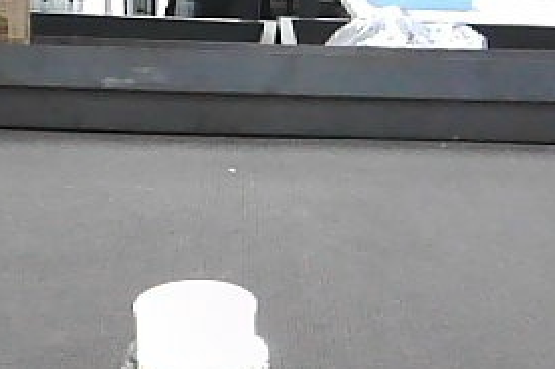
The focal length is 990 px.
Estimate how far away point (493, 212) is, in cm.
73.6
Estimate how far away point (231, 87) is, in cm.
91.0
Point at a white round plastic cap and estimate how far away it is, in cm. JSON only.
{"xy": [196, 325], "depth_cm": 31.0}
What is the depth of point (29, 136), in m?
0.89
